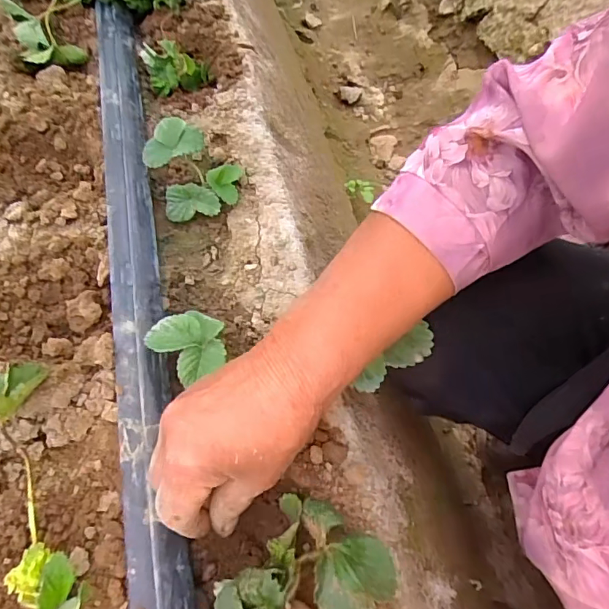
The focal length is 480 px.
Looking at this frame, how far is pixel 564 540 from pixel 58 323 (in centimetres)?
40.2

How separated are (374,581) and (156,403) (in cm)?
17.5

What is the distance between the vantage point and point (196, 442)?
24.5cm

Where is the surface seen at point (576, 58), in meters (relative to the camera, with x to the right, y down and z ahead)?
(0.138, -0.126, 0.246)

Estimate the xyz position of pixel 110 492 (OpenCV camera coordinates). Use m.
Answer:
(-0.130, 0.126, 0.323)

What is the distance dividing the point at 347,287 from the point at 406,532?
0.611ft

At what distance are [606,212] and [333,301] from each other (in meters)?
0.15

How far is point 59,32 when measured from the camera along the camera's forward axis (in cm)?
54.9

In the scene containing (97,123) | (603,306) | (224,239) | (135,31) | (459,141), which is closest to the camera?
(459,141)

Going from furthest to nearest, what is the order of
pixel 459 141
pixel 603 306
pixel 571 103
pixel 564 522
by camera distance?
pixel 603 306
pixel 564 522
pixel 459 141
pixel 571 103

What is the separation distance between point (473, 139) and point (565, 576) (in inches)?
11.08

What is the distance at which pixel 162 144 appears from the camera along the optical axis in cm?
40.5

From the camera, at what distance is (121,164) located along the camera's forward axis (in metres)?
0.43

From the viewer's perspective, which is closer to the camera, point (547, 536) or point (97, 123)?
point (547, 536)

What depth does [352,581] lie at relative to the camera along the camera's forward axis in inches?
9.94

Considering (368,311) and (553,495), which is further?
(553,495)

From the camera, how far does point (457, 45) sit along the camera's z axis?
888 millimetres

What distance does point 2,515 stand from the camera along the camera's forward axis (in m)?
0.31

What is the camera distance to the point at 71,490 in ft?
1.08

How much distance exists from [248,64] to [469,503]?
1.810ft

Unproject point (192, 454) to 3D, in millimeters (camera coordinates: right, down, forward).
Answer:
(-56, 75, 242)

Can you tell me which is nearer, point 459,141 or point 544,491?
point 459,141

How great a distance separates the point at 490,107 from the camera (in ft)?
0.91
